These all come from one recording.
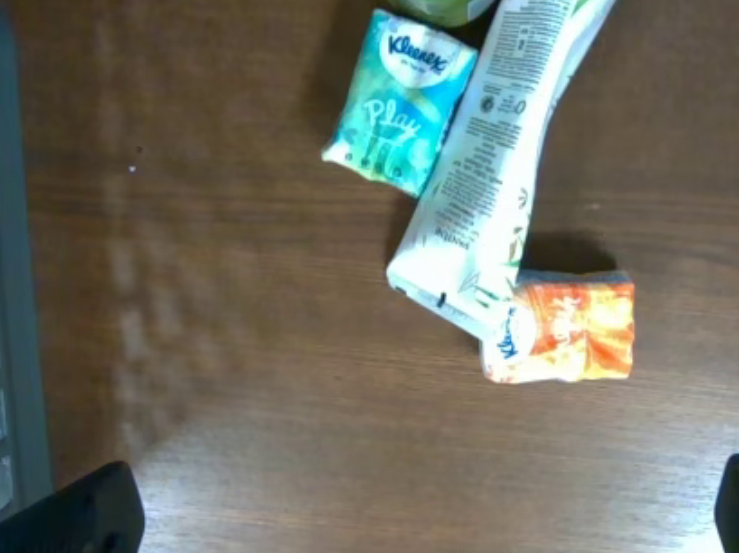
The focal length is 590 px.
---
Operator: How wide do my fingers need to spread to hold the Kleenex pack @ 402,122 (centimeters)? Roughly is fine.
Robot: ~5 cm
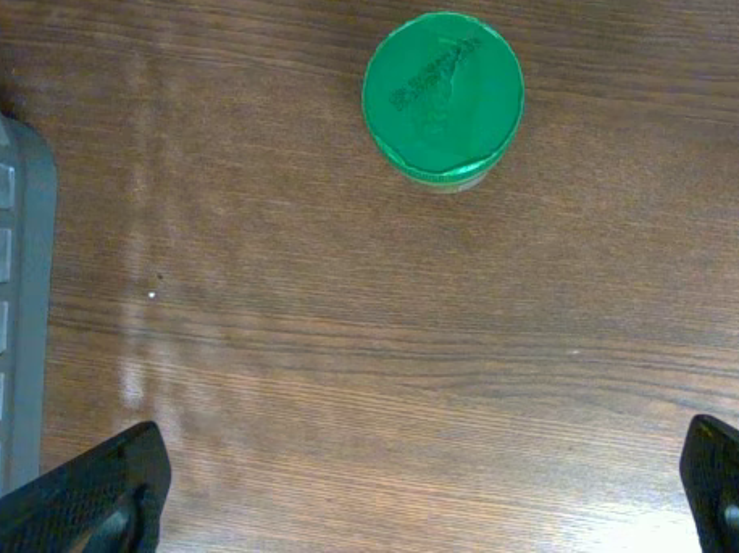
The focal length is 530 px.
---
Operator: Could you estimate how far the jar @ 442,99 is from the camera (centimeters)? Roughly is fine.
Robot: ~21 cm
